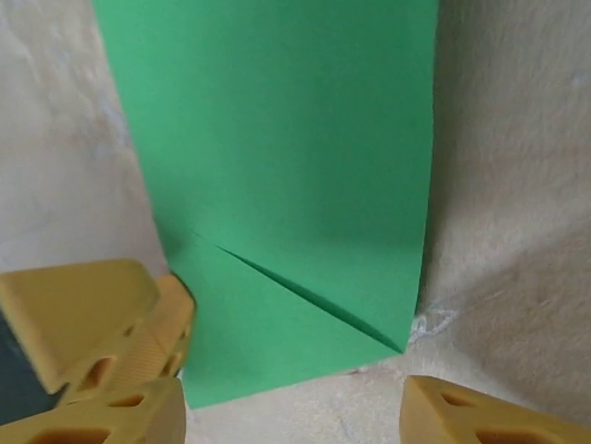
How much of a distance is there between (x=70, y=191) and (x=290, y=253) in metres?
0.14

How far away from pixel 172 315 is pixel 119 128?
0.217 ft

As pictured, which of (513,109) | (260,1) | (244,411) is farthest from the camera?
(244,411)

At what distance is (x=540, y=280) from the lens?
8.0 centimetres

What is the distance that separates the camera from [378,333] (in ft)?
0.36

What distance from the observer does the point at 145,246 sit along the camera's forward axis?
0.18m

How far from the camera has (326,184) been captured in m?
0.10

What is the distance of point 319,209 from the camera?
4.26 inches

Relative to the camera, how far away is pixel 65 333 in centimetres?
11.5

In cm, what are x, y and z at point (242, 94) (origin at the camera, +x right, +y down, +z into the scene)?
(-1.2, -2.9, 11.0)

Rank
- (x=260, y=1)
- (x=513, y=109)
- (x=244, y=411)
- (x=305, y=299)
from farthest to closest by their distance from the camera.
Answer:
(x=244, y=411), (x=305, y=299), (x=260, y=1), (x=513, y=109)

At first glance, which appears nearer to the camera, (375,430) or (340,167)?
(340,167)

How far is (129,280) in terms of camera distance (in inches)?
5.34

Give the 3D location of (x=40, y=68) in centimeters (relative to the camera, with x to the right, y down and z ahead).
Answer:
(-10.1, -6.1, 18.6)

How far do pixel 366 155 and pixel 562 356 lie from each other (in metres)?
0.05

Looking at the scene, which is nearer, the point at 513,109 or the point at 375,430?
the point at 513,109

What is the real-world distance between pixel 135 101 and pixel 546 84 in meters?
0.11

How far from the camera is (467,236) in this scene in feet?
0.28

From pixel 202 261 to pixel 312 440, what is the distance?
0.219 ft

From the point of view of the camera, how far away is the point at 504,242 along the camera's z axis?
0.269 ft

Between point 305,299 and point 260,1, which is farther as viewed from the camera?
point 305,299

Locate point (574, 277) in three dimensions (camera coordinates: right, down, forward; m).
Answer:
(0.045, 0.009, 0.076)
